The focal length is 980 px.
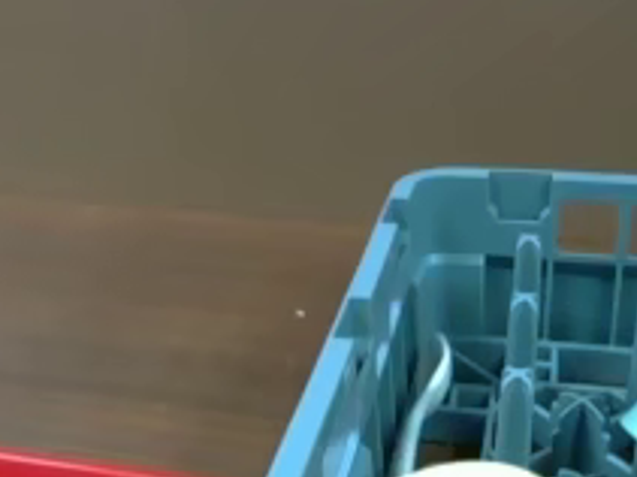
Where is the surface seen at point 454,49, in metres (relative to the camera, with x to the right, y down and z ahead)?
(0.084, -0.116, 0.604)

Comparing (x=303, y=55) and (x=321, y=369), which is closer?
(x=321, y=369)

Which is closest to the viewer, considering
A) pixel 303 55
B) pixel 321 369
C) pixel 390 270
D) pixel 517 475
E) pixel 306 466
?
pixel 517 475

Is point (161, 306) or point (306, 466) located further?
point (161, 306)

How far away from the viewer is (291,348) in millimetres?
515

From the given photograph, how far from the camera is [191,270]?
605 mm

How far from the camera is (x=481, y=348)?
1.524 feet

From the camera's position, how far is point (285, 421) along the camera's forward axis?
454 mm

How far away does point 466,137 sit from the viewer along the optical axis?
624mm

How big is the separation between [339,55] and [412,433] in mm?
307

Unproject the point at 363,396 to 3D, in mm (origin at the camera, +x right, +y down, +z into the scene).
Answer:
(16, 54, 331)

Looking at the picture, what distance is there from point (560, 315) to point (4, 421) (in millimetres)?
269

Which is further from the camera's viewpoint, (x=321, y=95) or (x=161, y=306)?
(x=321, y=95)

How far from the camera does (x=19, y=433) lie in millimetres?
455

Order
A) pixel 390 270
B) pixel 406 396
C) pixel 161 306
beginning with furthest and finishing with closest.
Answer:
pixel 161 306 > pixel 406 396 > pixel 390 270

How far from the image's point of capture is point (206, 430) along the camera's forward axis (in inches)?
17.77

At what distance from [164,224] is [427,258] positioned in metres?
0.273

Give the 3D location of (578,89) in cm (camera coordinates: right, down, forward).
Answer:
(15.8, -9.0, 59.3)

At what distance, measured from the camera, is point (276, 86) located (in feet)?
2.118

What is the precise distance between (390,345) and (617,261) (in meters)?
0.128

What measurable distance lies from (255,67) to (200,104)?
0.048 meters

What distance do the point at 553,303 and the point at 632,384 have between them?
64 mm

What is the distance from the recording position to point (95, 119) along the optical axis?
0.693 m
